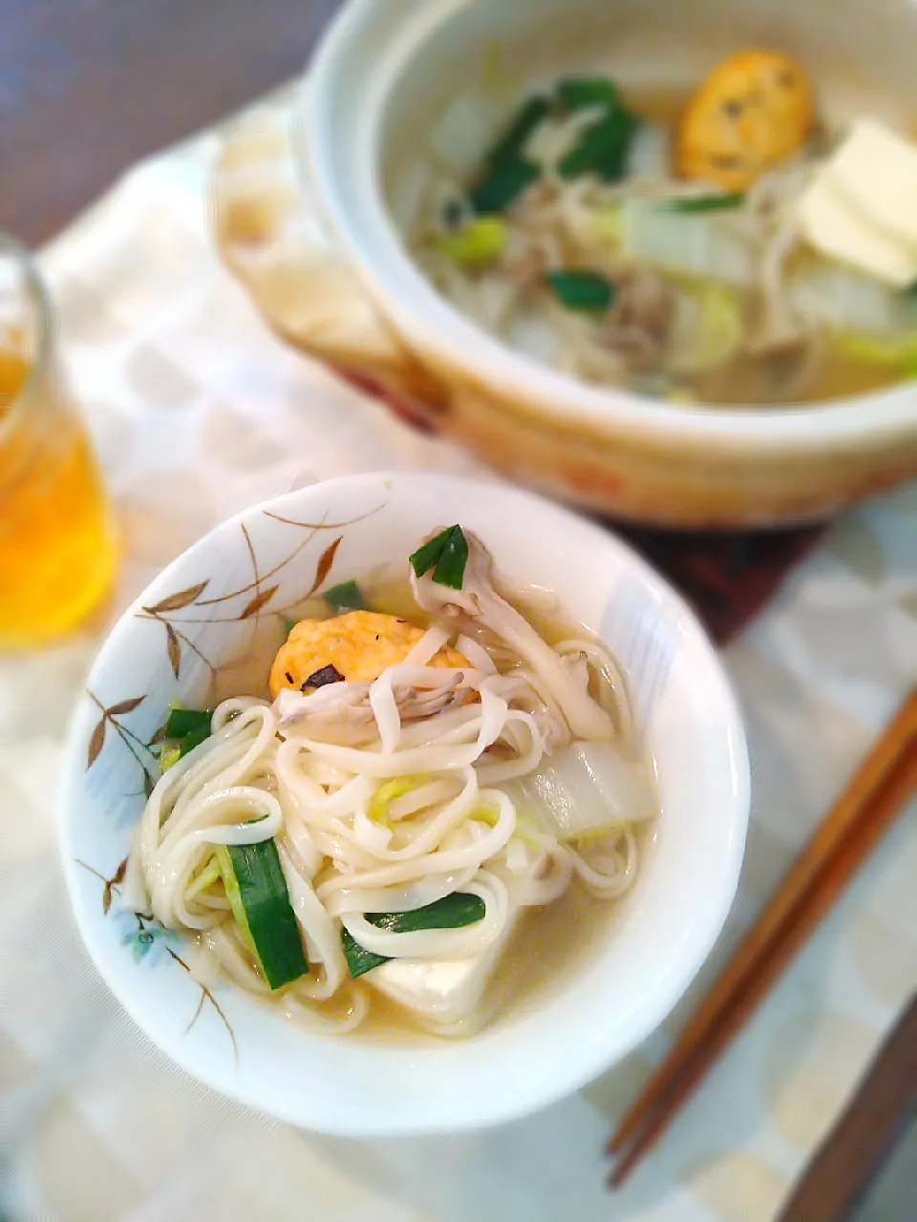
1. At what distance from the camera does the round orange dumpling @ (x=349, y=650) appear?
0.305 m
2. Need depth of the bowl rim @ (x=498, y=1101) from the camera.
0.318 m
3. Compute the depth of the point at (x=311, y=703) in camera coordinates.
0.297 m
